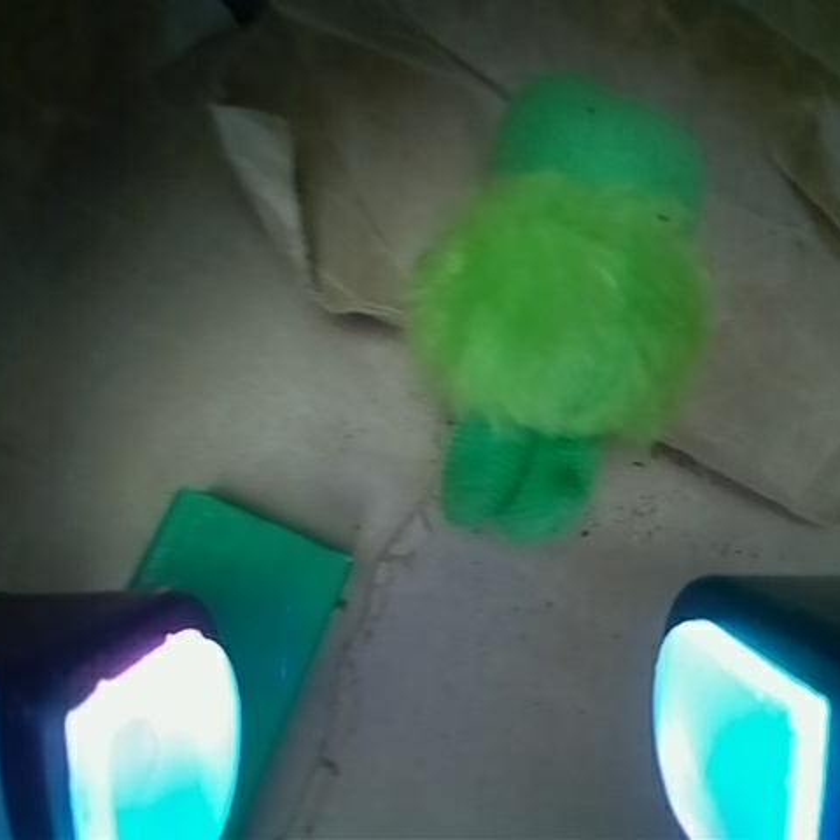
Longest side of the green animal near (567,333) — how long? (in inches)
2.9in.
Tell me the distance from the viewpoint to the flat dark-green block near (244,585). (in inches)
3.4in.
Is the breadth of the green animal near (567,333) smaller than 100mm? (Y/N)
Y.
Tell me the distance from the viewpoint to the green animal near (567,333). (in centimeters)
7.7cm.
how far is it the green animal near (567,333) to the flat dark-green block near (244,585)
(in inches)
2.4in.
